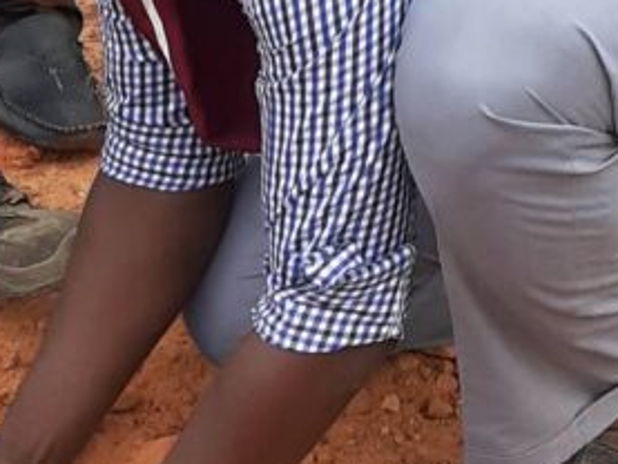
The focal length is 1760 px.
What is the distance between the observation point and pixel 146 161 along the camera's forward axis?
7.50ft

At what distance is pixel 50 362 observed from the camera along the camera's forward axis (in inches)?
92.0

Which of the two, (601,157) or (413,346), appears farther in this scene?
(413,346)

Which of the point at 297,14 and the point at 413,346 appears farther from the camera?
the point at 413,346

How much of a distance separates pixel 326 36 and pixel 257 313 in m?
0.34

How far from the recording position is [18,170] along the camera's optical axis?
3.14 meters

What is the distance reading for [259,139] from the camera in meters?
2.21

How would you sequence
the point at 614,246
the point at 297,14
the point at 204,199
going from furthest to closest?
1. the point at 204,199
2. the point at 614,246
3. the point at 297,14

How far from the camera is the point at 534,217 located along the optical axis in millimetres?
1900

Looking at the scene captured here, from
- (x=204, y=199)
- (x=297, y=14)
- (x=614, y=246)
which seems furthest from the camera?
(x=204, y=199)

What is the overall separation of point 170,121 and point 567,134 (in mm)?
597

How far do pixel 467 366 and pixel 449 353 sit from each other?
0.56 meters

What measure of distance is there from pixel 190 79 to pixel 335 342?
42 cm

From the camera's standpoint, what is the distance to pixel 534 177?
187 cm

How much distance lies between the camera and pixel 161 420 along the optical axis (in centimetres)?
257

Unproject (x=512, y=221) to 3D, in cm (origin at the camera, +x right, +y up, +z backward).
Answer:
(22, 1, -190)

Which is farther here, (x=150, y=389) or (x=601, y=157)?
(x=150, y=389)

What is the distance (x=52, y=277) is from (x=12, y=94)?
0.55 m

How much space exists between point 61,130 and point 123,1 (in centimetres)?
105

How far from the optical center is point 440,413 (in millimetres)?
2536

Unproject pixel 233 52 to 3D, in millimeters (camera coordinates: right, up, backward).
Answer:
(-92, 219, -2136)

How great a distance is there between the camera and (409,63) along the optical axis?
179 cm

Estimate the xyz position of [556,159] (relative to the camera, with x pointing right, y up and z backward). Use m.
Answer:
(0.26, 0.08, -1.86)
